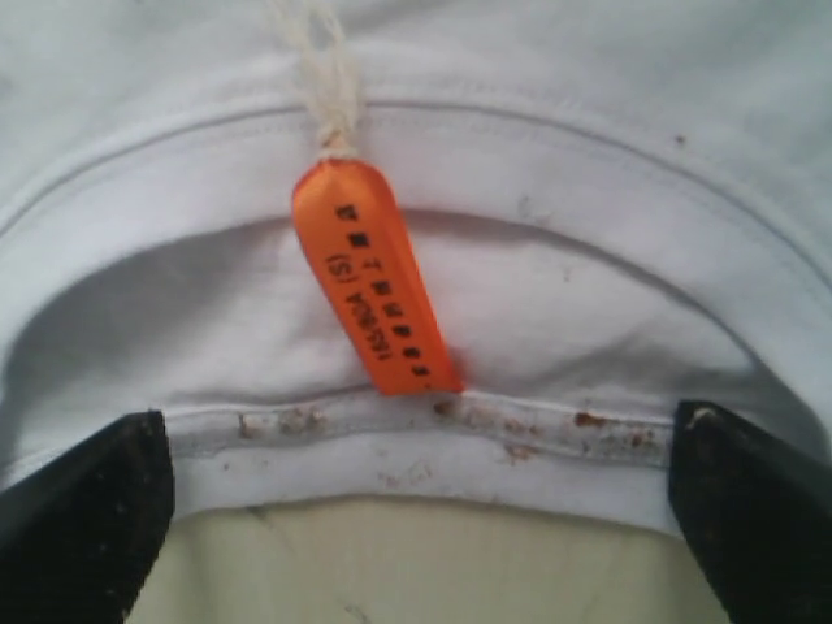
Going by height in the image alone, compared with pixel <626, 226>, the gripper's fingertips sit lower.
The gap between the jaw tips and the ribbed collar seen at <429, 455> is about 1.1 centimetres.
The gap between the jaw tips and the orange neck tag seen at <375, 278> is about 3.8 centimetres.
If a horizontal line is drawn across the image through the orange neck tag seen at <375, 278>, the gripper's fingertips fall below it.
